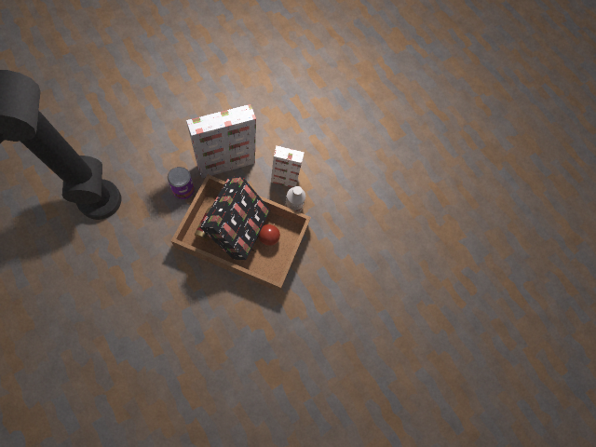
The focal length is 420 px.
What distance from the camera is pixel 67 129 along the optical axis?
1.511m

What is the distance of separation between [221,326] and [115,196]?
1.835 ft

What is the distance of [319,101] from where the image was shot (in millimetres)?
1669

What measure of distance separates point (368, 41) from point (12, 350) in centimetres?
171.9

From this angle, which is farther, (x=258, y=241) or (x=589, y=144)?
(x=589, y=144)

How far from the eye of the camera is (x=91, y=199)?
128.7 centimetres

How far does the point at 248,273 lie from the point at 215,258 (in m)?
0.114

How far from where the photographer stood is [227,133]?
4.252ft

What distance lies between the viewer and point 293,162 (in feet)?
4.446

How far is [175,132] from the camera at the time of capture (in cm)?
155.4

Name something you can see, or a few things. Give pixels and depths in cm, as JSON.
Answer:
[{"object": "can", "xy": [181, 182], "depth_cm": 137.0}, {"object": "box", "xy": [236, 218], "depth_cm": 130.5}]

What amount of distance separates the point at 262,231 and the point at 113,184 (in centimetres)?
53.0

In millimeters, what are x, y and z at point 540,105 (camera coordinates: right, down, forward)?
(1026, -498, 1782)

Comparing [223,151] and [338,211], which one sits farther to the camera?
[338,211]

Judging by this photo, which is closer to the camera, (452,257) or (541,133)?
(452,257)

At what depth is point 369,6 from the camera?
1.870m

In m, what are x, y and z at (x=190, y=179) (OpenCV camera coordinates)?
(-0.354, -0.146, 1.388)

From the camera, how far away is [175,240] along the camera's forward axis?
4.391ft
